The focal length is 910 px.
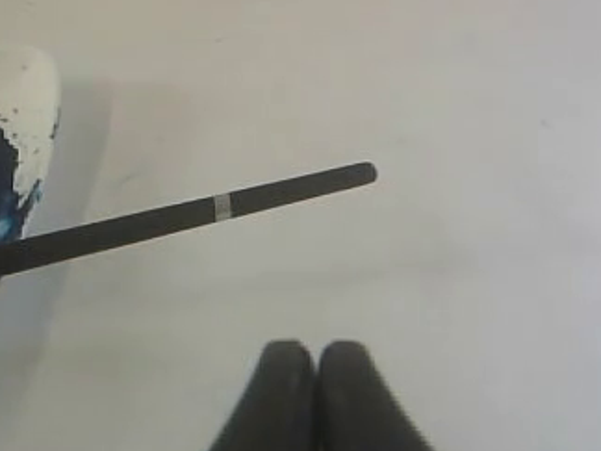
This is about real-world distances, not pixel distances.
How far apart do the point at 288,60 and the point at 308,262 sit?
0.514 feet

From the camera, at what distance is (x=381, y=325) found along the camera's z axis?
332 mm

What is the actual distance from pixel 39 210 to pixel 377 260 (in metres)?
0.146

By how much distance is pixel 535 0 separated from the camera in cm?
51.7

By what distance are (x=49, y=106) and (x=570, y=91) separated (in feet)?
0.812

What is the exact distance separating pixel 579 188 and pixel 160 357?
0.189 m

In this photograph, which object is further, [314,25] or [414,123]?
[314,25]

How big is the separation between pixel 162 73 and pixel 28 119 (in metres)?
0.086

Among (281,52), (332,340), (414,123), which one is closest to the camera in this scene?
(332,340)

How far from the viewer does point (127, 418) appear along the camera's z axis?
0.305 metres

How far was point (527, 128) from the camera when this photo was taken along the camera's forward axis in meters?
0.421

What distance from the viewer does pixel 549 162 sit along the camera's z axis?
1.316 ft

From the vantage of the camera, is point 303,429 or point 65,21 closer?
point 303,429

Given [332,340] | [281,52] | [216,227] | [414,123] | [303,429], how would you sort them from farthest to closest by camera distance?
1. [281,52]
2. [414,123]
3. [216,227]
4. [332,340]
5. [303,429]

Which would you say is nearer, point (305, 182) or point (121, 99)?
point (305, 182)

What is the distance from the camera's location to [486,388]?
1.015ft

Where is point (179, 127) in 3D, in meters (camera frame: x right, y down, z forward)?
(-0.058, -0.047, 0.433)

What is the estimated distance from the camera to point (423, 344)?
0.325m

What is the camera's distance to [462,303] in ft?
1.112

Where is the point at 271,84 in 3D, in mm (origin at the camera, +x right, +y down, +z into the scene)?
(-15, -71, 459)

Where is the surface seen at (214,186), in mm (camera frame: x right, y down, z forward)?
(-38, -17, 398)

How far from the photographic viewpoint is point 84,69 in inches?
18.72

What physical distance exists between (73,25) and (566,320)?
12.77 inches
